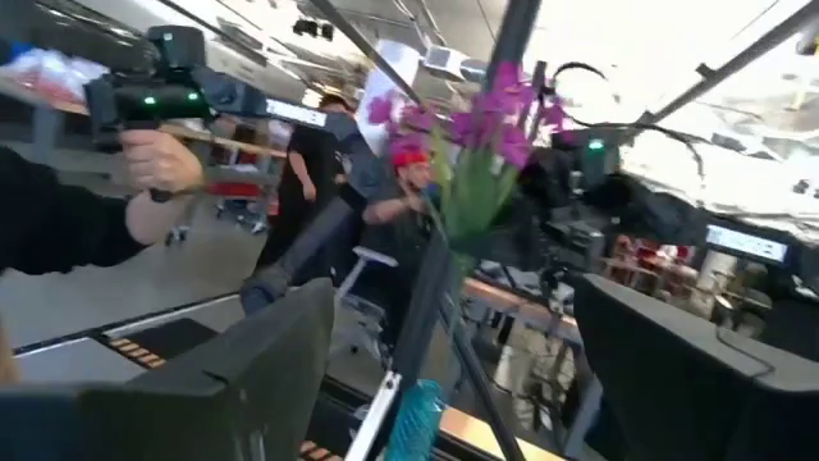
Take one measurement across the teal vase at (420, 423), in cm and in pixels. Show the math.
Actual size ≈ 5.8 cm
Endpoints: (396, 416), (440, 429)
Size in the image = √((440 − 396)² + (429 − 416)²) = 46 px
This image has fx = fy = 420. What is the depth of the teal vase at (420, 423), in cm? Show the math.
Depth = focal length × actual size / size in the image = 420 × 5.8 / 46 = 53.0 cm
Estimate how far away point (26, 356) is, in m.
1.796
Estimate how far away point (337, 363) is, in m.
2.513
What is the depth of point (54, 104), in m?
2.597
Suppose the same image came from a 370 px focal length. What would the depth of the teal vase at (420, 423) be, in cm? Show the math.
Depth = focal length × actual size / size in the image = 370 × 5.8 / 46 = 46.7 cm
